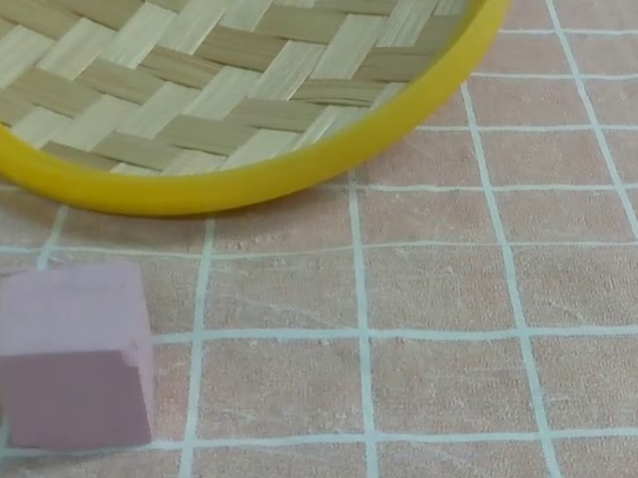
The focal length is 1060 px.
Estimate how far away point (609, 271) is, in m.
0.341
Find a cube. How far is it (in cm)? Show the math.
Pixel: (73, 355)
Opposite edges: (67, 266), (76, 449)
Size in the image = √((76 − 67)² + (449 − 266)²) = 183 px
Physical size ≈ 4.7 cm
Distance from the camera = focal length × physical size ÷ size in the image = 1060 × 4.7 ÷ 183 = 27.2 cm
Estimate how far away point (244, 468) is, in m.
0.275
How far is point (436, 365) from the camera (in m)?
0.305
